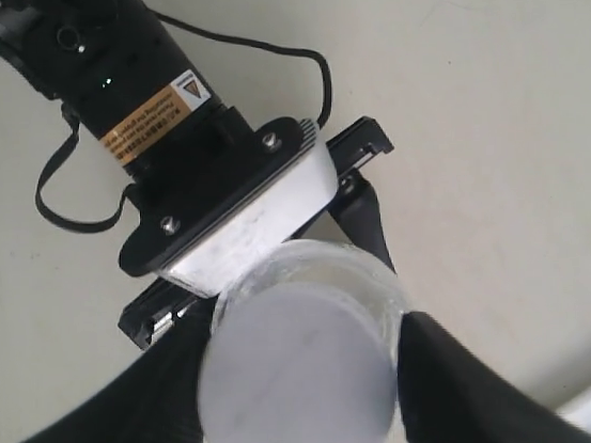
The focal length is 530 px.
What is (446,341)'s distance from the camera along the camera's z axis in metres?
0.10

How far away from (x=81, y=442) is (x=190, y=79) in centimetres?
19.5

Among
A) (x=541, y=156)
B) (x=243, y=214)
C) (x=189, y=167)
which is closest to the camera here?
(x=243, y=214)

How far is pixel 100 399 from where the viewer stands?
0.08 meters

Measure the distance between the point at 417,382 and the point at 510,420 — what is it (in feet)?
0.10

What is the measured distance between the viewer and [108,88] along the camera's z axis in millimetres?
229

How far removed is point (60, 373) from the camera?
34.9 centimetres

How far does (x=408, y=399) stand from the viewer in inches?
4.39

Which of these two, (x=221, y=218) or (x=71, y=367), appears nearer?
(x=221, y=218)

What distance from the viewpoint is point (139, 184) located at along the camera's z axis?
244 millimetres

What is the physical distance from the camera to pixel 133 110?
0.23 meters

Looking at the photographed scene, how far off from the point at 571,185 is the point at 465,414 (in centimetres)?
29.3

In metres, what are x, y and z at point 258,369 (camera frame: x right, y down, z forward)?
(-0.007, 0.029, 0.103)

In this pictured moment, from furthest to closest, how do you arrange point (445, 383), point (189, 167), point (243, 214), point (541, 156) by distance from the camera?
1. point (541, 156)
2. point (189, 167)
3. point (243, 214)
4. point (445, 383)

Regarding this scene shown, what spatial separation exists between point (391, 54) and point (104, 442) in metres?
0.33

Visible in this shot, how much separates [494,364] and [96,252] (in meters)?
0.26

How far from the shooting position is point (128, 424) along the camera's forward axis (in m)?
0.07

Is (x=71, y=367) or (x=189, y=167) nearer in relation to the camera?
(x=189, y=167)

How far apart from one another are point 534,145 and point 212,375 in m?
0.30

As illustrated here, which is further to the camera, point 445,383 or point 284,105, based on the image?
point 284,105

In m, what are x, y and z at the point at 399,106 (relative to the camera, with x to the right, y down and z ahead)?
(0.069, -0.077, 0.347)

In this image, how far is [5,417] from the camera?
350 millimetres

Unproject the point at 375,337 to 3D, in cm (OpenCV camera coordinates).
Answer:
(1.6, 2.3, 10.4)
